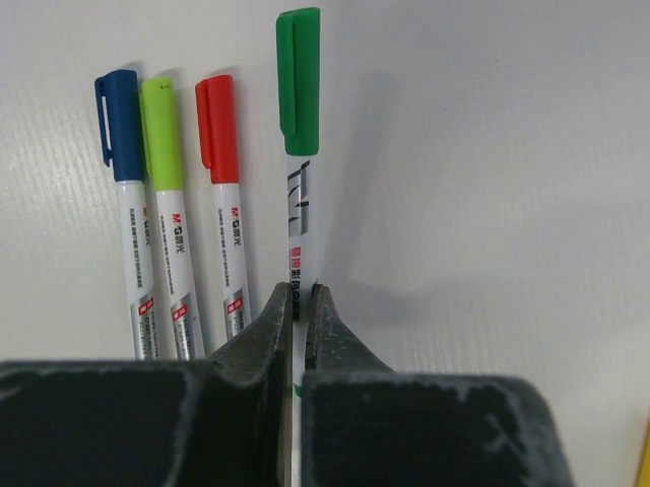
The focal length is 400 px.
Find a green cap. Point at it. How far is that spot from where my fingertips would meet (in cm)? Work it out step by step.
Where the fingertips would meet: at (327, 296), depth ≈ 14.9 cm
Green cap: at (297, 25), depth ≈ 10.8 cm
Ahead = object depth − fingertip depth = 10.8 − 14.9 = -4.1 cm
Right of the fingertips ≈ -0.9 cm
Down from the fingertips ≈ -7.9 cm
Straight-line distance = √(ahead² + right² + down²) = √((-4.1)² + (-0.9)² + (-7.9)²) = 8.9 cm
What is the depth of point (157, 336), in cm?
16.1
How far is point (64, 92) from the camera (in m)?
0.154
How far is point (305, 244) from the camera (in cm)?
13.6
